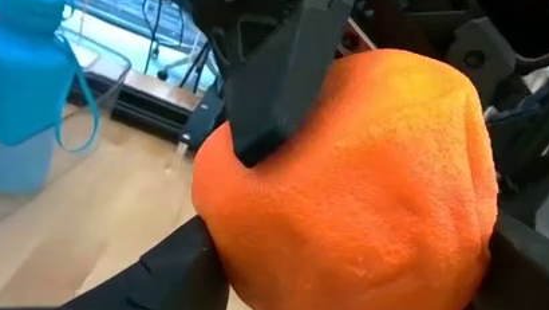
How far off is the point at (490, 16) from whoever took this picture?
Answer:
Around 0.146 meters
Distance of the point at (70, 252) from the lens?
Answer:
Around 0.393 meters
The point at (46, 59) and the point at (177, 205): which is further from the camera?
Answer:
The point at (177, 205)
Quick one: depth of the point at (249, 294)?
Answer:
Around 0.094 meters
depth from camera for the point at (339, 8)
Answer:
Around 0.099 meters
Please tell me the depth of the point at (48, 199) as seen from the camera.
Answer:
Around 0.438 meters
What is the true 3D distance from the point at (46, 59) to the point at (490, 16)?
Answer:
Around 0.319 meters
